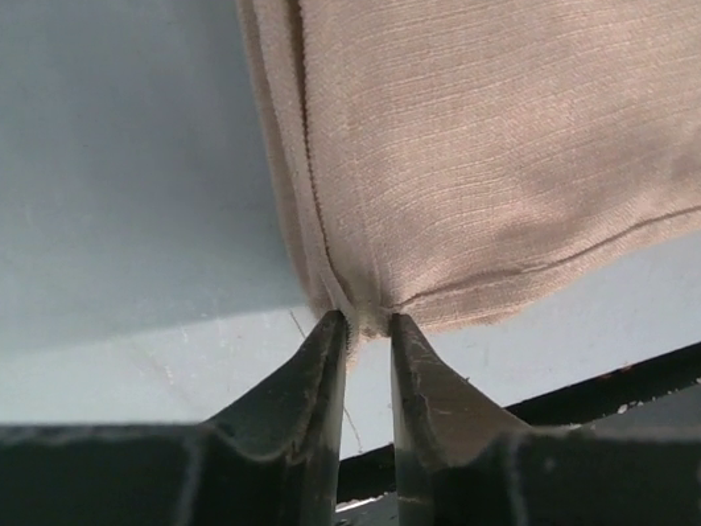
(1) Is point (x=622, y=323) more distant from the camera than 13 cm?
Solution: yep
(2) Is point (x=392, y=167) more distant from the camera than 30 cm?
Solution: nope
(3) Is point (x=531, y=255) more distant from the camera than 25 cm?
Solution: nope
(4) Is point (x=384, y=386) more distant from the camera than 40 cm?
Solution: nope
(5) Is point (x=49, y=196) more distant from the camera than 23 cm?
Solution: nope
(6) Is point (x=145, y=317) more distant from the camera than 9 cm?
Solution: yep
